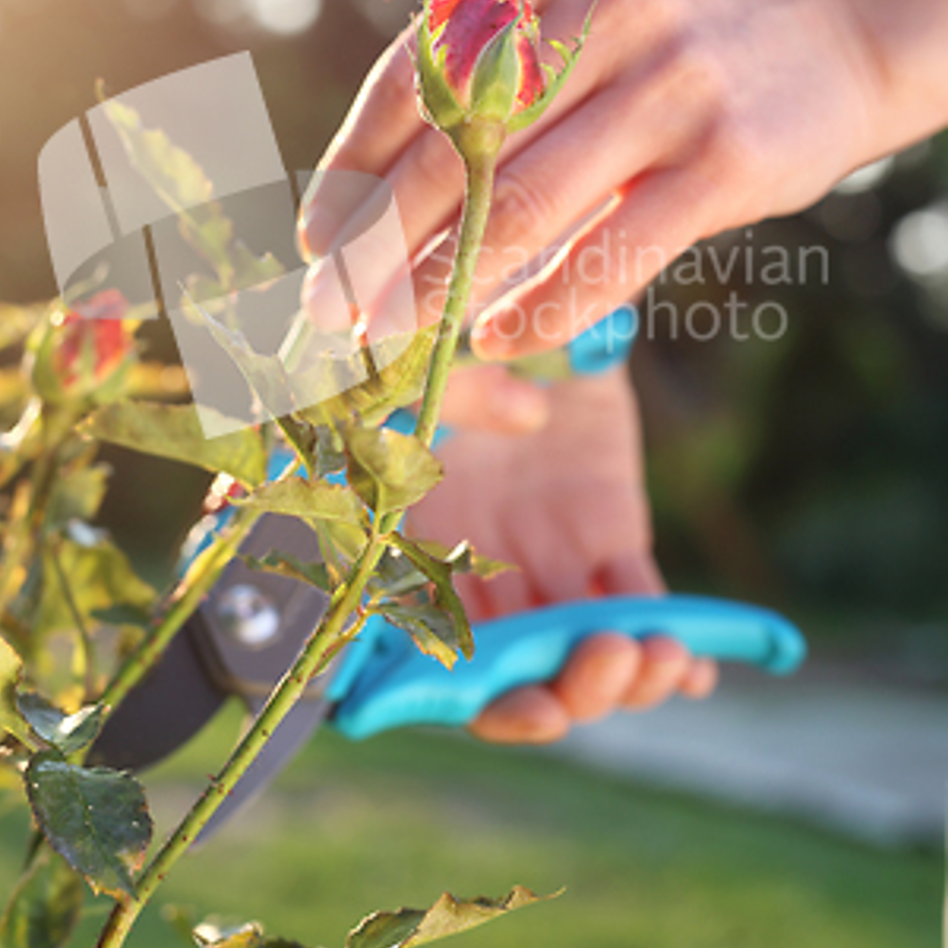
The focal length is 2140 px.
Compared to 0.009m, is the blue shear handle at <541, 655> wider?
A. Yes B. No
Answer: A
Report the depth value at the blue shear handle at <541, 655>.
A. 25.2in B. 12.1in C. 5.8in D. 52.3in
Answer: A
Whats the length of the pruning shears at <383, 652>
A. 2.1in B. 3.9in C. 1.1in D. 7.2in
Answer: D
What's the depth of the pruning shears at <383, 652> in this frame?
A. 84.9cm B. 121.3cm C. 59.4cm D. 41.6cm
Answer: C
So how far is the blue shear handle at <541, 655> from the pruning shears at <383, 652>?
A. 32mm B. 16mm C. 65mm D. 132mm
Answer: C
